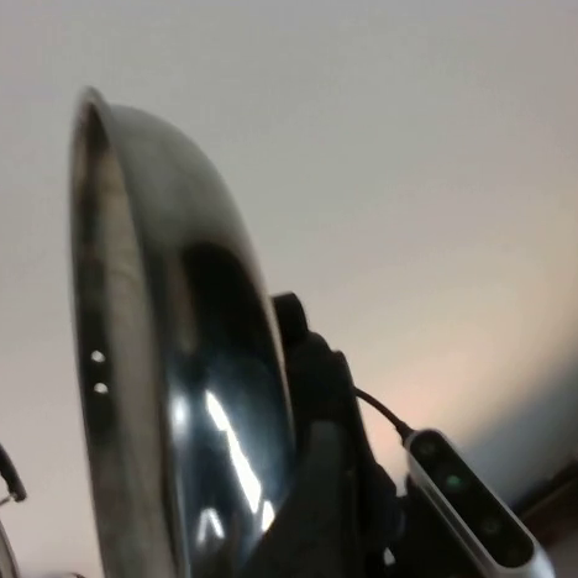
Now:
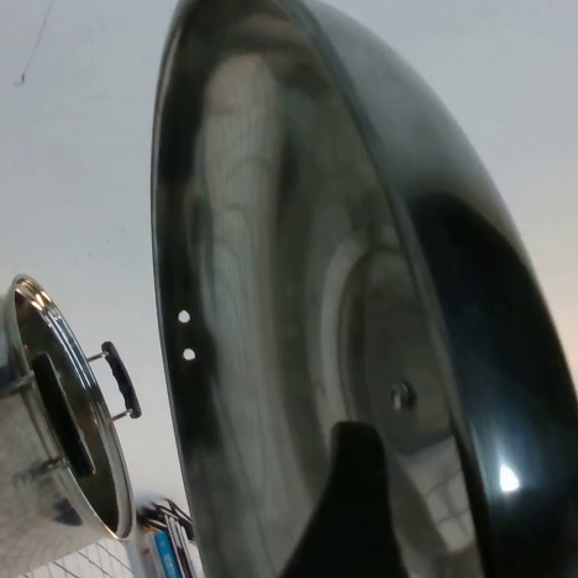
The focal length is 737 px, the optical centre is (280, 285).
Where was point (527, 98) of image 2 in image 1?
[376, 139]
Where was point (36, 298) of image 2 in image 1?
out of view
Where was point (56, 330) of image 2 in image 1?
out of view
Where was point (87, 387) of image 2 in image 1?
out of view
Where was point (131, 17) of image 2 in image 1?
out of view
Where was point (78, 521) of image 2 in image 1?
out of view
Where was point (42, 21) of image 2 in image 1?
out of view
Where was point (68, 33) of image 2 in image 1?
out of view
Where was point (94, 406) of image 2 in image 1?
out of view
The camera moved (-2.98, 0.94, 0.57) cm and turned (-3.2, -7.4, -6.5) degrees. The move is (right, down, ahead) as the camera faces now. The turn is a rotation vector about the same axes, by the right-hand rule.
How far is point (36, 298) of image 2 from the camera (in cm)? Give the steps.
In image 1: out of view, so can't triangulate
Depth by eye ~ 69.8 cm
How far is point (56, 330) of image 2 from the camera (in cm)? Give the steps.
In image 1: out of view, so can't triangulate
Depth by eye ~ 72.9 cm
